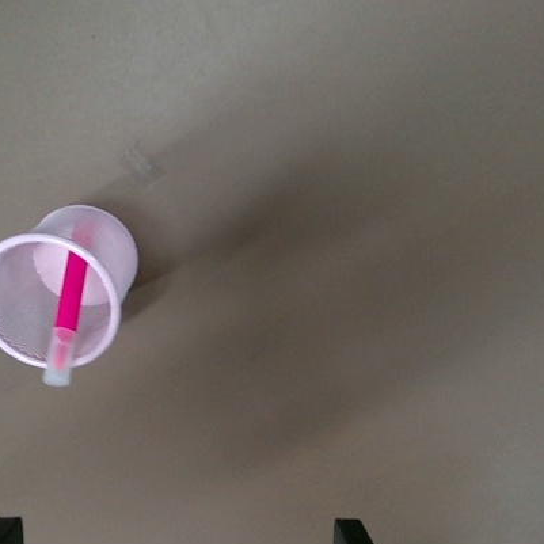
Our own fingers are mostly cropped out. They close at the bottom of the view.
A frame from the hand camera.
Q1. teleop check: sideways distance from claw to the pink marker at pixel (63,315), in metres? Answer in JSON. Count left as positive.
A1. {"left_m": 0.087}

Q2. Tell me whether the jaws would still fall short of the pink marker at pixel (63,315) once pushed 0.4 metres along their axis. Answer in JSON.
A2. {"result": false}

